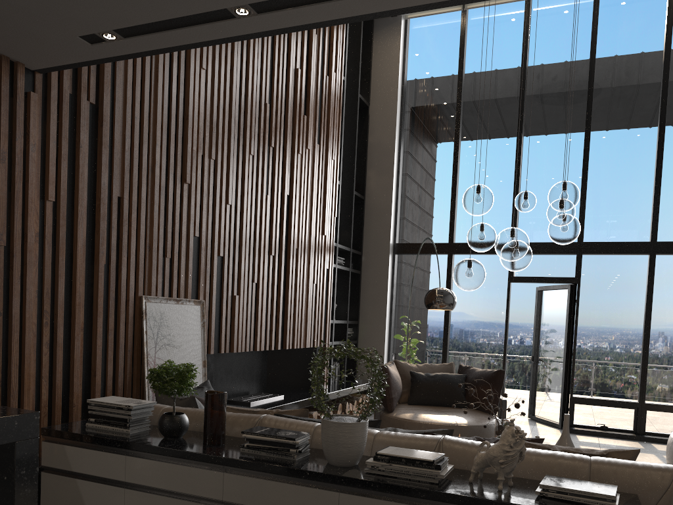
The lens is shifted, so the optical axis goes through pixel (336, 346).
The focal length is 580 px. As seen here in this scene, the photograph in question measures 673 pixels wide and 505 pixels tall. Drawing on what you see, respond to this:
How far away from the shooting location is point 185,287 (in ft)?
14.9

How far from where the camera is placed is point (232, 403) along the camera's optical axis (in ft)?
18.9

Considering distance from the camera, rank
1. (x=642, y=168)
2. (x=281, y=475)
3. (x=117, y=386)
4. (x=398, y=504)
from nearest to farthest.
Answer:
(x=398, y=504)
(x=281, y=475)
(x=117, y=386)
(x=642, y=168)

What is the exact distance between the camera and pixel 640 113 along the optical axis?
738 centimetres

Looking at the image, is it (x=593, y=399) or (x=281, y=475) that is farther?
(x=593, y=399)

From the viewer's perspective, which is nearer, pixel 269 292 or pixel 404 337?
pixel 269 292

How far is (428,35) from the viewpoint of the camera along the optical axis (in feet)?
27.6

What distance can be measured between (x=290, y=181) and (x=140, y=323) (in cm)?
268

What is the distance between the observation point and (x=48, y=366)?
3.38 m

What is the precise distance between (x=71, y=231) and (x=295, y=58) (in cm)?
357

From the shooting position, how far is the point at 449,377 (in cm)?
659

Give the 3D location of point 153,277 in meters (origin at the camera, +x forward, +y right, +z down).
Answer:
(4.15, -1.32, -0.49)

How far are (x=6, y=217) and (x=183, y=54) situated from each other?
2.05m

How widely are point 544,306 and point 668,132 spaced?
2.66m

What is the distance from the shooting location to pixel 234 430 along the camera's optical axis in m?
3.10

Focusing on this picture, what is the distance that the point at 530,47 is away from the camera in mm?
7868

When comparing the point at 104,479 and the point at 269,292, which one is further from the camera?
the point at 269,292

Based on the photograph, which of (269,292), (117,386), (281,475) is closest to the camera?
(281,475)

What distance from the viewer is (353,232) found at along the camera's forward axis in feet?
28.2

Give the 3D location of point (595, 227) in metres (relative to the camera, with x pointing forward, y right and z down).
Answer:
(7.61, 3.43, -1.57)

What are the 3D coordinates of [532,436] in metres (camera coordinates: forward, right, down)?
(7.23, 2.46, 1.13)

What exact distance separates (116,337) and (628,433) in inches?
253

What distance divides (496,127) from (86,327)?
654cm
